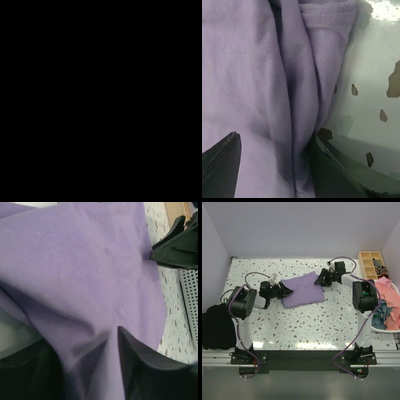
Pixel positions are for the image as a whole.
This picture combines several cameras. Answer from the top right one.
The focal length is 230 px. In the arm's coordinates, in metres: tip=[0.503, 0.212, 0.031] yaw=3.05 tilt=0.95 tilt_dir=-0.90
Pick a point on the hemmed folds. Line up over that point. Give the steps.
Hemmed folds: at (327, 18)
Where the gripper would land: (274, 135)
Gap right in the image ≈ 0.032 m
Gap up in the image ≈ 0.069 m
Image right, in the arm's axes = (cos(yaw), sin(yaw)) = (cos(3.05), sin(3.05)) = (-0.996, 0.091)
Image up, in the arm's axes = (-sin(yaw), cos(yaw)) = (-0.091, -0.996)
Move = gap right * image right + gap up * image up = 0.032 * (-0.996, 0.091) + 0.069 * (-0.091, -0.996) = (-0.038, -0.066) m
New position = tip + move = (0.503, 0.212) + (-0.038, -0.066) = (0.465, 0.146) m
Distance to move = sqrt((-0.038)^2 + (-0.066)^2) = 0.076 m
Lined up to begin with (within 0.02 m)? 0.076 >= 0.02, so no
